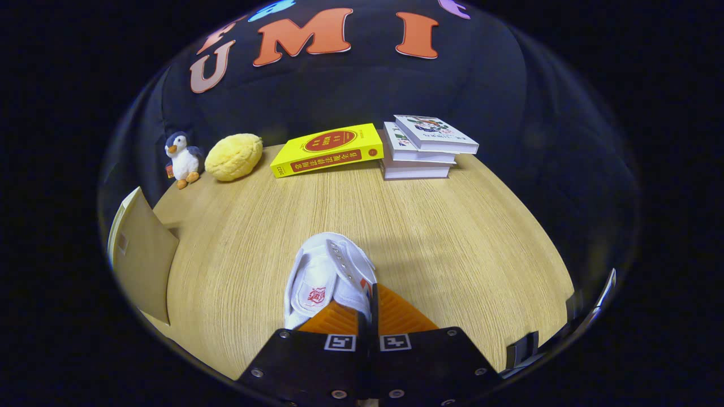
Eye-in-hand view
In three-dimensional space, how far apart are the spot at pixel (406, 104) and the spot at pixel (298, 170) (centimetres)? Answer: 45.9 cm.
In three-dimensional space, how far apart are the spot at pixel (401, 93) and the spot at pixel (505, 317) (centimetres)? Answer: 72.5 cm.
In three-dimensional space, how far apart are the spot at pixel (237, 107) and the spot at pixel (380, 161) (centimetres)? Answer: 66.4 cm.
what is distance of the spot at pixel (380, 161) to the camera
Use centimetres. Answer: 38.9 cm.
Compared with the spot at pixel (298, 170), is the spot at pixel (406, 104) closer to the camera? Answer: Nope.
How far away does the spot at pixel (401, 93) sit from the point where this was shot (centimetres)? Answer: 50.9 cm.
